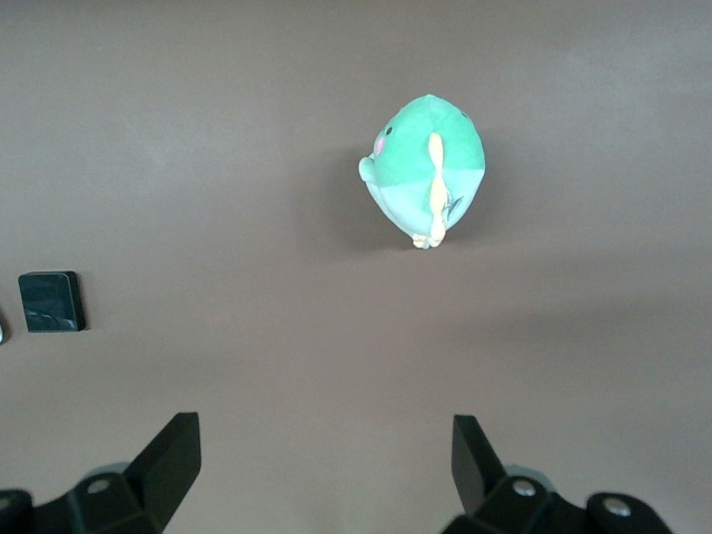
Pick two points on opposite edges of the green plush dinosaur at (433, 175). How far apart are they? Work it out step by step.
Actual span ≈ 10.6 cm
Opposite edges: (379, 132), (470, 204)
Span in pixels = √((470 - 379)² + (204 - 132)²) = 116 px
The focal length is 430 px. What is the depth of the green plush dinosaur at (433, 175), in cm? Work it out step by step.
Distance from the camera = focal length × actual span / span in pixels = 430 × 10.6 / 116 = 39.3 cm
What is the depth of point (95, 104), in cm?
54.4
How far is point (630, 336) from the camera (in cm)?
57.7
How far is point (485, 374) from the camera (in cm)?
59.5
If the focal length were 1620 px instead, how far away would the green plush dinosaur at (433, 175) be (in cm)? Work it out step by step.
Distance from the camera = focal length × actual span / span in pixels = 1620 × 10.6 / 116 = 148.0 cm
